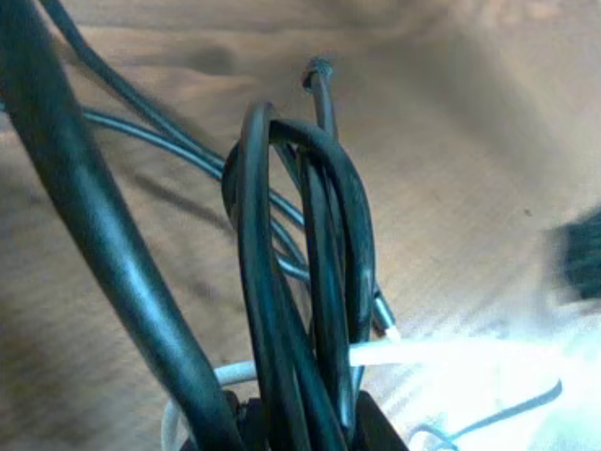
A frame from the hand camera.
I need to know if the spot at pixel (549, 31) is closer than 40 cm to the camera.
No
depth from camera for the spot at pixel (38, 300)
15.2 cm
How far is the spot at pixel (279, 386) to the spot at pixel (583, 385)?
39.5 cm
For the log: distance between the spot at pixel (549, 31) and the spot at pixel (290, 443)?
58.0 cm
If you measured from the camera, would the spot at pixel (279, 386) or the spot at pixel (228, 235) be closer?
The spot at pixel (279, 386)
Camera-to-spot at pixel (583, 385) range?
38.9 cm
